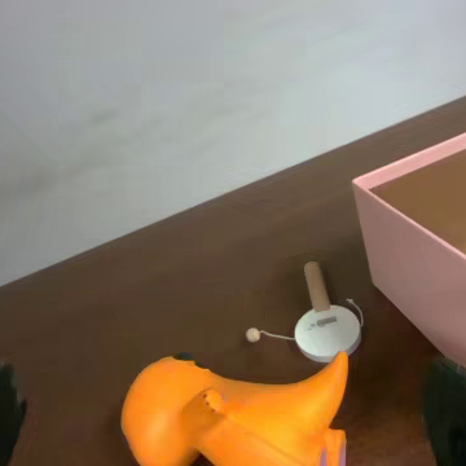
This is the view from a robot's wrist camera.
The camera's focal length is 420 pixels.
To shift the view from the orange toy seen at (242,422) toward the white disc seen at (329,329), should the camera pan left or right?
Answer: right
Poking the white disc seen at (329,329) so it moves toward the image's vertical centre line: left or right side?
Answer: right
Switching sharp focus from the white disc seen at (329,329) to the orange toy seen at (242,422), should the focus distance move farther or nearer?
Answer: nearer
